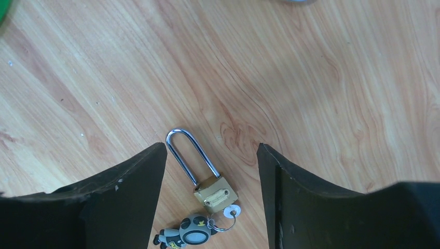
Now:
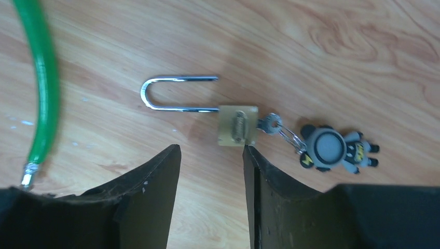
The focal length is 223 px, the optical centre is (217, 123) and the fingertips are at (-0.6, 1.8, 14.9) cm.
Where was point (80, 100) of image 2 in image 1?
[4, 61]
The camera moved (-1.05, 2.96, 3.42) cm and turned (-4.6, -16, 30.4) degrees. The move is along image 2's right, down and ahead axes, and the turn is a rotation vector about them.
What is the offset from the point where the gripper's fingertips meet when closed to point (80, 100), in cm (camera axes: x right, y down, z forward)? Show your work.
Same point in image 1: (4, 61)
Lens distortion: small
Without the rotation = (4, 61) rotated by (4.6, 16, -30.4) degrees = (92, 137)
Shift in y = 137 − 100 = 37 px
Pixels from centre = 137 − 123 = 14 px
Depth = (focal length × move down − pixels from centre × move ahead) / shift = (223 × 2.96 − 14 × 3.42) / 37 = (660.08 − 47.88) / 37 = 612.2 / 37 = 16.5 cm
Right of the camera ≈ -10.3 cm
Down from the camera ≈ -1.7 cm
From the fingertips = (right, down, depth) − fingertips = (-10.3, -1.7, 16.5) − (-0.6, 1.8, 14.9) = (-9.7, -3.5, 1.6) cm
Between the fingers? no
